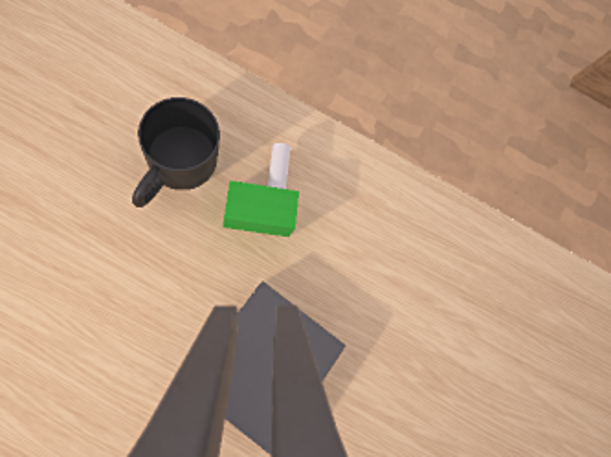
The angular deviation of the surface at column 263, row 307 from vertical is 90°.
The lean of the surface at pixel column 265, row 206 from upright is 90°.
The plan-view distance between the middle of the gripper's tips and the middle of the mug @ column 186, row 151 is 7.0 inches.
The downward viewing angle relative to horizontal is 72°.
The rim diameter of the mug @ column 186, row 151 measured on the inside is 2.7 inches.
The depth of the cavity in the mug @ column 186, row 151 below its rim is 2.1 inches.
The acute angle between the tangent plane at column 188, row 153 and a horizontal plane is 0°.
